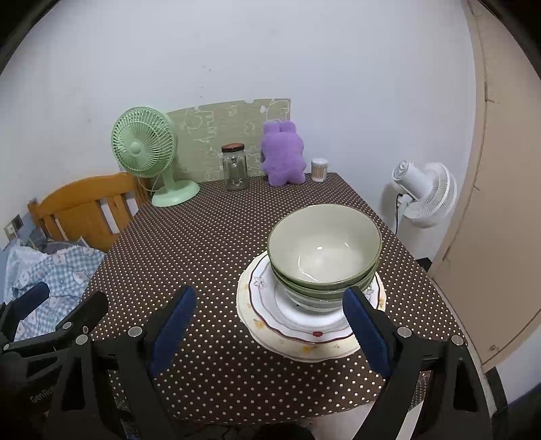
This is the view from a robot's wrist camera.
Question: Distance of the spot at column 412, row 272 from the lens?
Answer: About 0.319m

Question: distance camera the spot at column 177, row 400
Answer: About 0.173m

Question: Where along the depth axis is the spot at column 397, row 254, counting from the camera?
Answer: About 0.363m

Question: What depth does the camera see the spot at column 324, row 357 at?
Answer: About 0.188m

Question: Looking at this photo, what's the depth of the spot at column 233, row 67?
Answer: About 0.513m

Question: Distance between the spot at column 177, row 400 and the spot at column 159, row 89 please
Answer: About 0.813m

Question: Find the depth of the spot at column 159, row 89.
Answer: About 0.515m

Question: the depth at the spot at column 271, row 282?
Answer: About 0.288m

